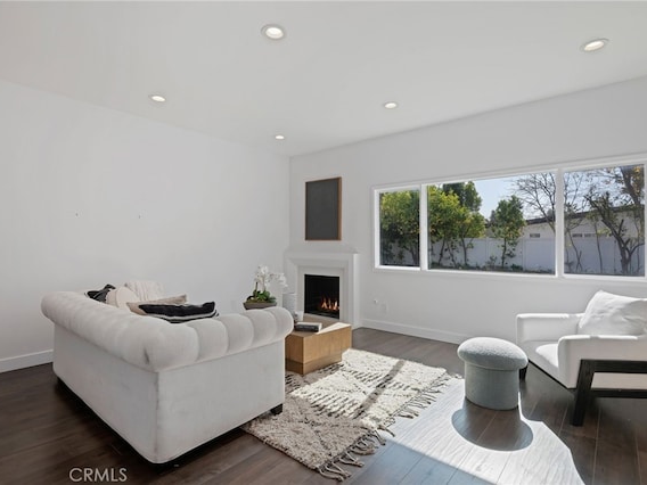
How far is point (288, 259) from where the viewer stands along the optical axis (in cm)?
594

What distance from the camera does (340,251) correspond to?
17.5 ft

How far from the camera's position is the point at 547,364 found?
2.61 m

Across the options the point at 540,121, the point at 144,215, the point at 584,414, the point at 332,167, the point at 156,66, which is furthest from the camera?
the point at 332,167

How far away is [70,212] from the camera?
3715mm

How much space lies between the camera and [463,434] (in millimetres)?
2219

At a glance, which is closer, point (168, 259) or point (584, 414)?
point (584, 414)

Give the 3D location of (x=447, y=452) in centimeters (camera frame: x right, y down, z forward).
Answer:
(72, 123, 203)

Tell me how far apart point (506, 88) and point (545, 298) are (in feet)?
7.11

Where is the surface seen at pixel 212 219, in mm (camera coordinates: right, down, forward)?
(-1571, -333, 5010)

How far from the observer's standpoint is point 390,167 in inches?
191

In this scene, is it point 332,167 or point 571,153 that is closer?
point 571,153

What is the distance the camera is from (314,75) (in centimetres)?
313

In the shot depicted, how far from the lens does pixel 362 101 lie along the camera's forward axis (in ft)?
12.2

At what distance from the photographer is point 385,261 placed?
501cm

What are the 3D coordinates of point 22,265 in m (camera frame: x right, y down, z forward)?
(-2.89, 0.22, 3.43)

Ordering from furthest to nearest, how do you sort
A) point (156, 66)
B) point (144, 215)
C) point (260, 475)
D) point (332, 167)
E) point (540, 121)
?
point (332, 167)
point (144, 215)
point (540, 121)
point (156, 66)
point (260, 475)

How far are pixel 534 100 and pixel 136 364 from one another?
4.23 m

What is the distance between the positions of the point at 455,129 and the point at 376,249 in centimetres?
187

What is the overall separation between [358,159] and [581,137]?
8.87 ft

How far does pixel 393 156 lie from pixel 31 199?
4117 millimetres

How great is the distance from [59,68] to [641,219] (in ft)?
17.7

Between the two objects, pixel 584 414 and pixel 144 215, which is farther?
pixel 144 215
